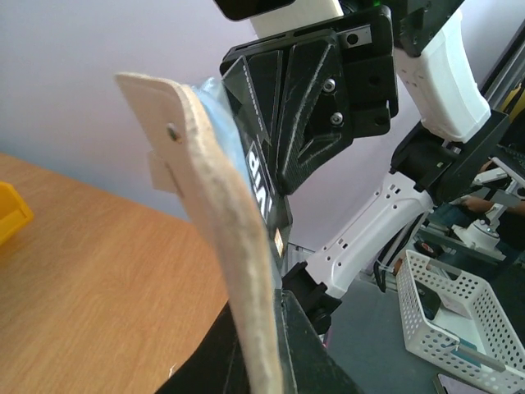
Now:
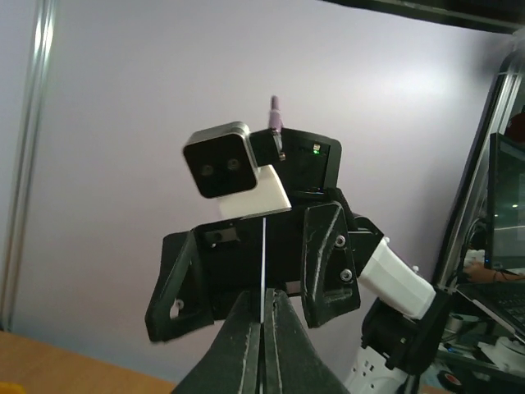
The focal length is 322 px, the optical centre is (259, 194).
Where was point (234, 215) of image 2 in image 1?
moved
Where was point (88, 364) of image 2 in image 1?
[80, 187]
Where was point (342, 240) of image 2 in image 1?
moved
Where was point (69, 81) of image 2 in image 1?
out of view
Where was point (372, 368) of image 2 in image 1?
[398, 190]
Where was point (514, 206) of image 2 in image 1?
out of view
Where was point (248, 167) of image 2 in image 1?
moved
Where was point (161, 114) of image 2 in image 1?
out of view
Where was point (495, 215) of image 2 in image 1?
out of view
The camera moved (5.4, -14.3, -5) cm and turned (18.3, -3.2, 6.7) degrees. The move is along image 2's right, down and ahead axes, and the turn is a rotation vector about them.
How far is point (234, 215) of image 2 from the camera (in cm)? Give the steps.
In image 1: it moved, so can't triangulate
Estimated depth ≈ 22.7 cm
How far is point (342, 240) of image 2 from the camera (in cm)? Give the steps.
In image 1: it moved, so can't triangulate
Estimated depth ≈ 19.3 cm
